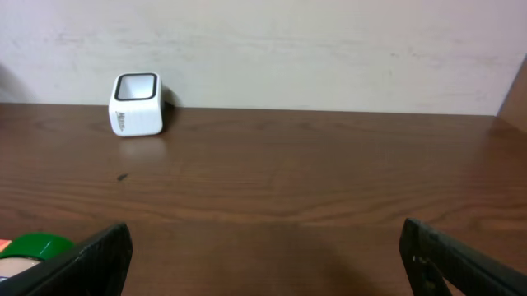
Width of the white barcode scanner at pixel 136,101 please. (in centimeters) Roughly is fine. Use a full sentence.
The estimated width of the white barcode scanner at pixel 136,101 is 9 centimeters.
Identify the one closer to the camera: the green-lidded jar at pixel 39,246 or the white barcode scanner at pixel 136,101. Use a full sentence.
Of the white barcode scanner at pixel 136,101 and the green-lidded jar at pixel 39,246, the one nearer the lens is the green-lidded jar.
